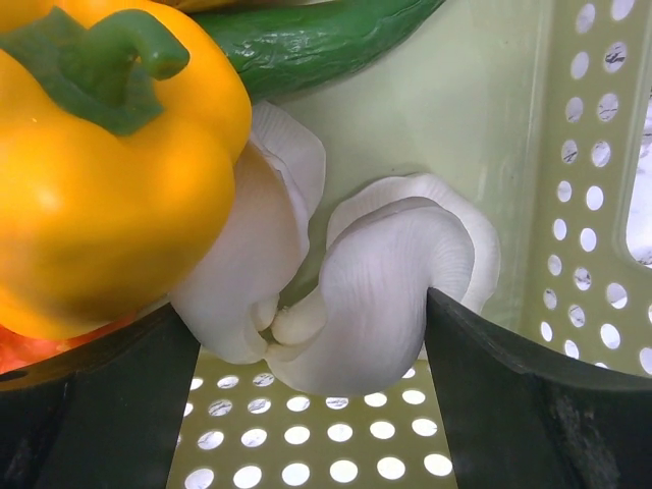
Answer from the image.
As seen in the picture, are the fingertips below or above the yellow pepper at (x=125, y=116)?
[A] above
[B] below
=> B
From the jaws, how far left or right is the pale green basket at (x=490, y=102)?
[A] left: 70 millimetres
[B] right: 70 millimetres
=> B
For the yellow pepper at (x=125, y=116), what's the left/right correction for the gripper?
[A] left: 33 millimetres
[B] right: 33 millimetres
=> A
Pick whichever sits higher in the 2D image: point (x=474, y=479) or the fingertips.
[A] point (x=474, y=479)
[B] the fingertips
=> B
